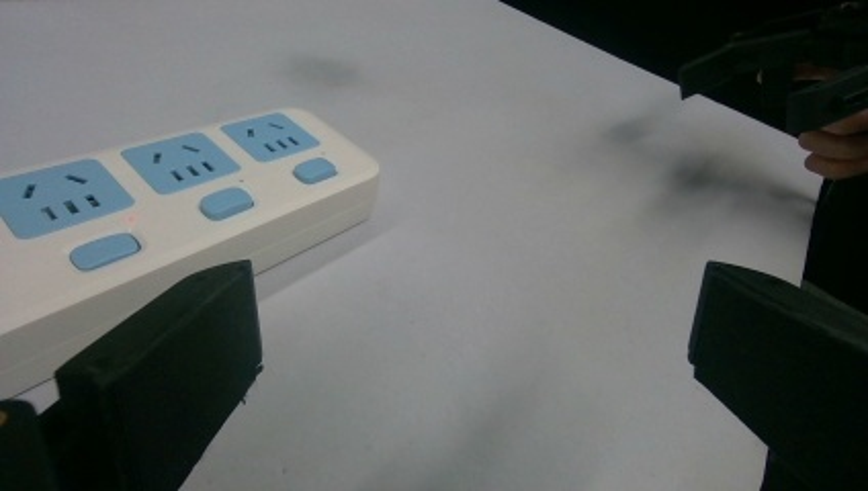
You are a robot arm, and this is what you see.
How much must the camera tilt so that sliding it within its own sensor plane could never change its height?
about 48°
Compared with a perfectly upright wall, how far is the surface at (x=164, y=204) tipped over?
about 90°
